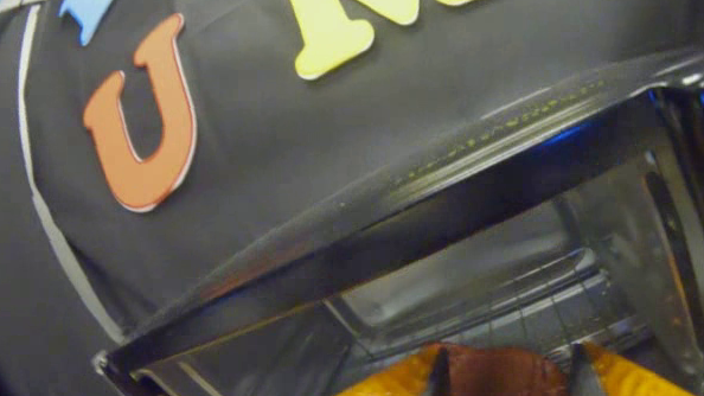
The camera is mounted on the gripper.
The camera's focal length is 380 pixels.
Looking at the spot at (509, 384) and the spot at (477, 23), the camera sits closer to the spot at (509, 384).
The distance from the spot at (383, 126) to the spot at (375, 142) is 2.6cm.
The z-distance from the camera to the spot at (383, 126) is 46.9cm.
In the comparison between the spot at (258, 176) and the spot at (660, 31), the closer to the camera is the spot at (660, 31).
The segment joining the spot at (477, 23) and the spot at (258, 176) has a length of 36.9cm.
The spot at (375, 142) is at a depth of 47.5cm.
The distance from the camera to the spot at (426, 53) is 43.7cm.
